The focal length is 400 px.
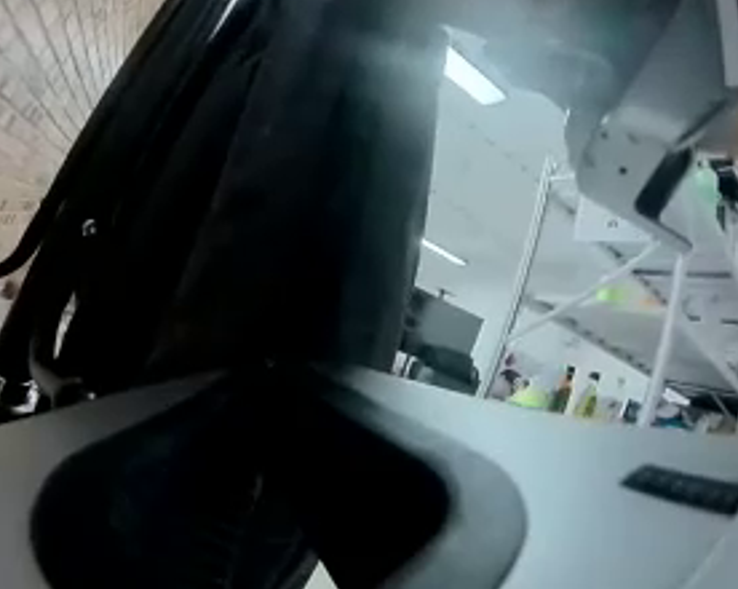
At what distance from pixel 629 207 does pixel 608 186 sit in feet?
0.042

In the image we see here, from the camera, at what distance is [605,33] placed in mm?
109

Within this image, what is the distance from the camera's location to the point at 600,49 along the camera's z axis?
114mm

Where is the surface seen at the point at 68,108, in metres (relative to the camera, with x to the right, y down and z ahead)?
(-1.044, -0.605, 1.039)

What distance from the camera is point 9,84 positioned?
1.797 feet

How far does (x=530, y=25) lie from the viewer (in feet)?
0.396

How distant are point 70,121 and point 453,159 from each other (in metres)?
3.346

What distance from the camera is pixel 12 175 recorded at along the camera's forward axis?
0.869m

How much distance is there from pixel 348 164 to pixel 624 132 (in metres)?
0.105

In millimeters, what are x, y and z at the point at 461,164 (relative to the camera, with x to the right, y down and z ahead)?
(925, -1199, 3828)

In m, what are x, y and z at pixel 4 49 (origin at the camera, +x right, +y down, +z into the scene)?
(-0.673, -0.421, 0.450)

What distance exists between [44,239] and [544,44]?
0.259 meters

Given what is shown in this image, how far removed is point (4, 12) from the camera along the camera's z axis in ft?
1.231

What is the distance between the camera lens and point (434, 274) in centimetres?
559.5

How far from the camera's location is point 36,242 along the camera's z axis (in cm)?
18.1

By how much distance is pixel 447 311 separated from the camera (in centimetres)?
412.5

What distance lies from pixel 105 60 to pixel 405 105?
1591 millimetres

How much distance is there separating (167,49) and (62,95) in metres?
1.191
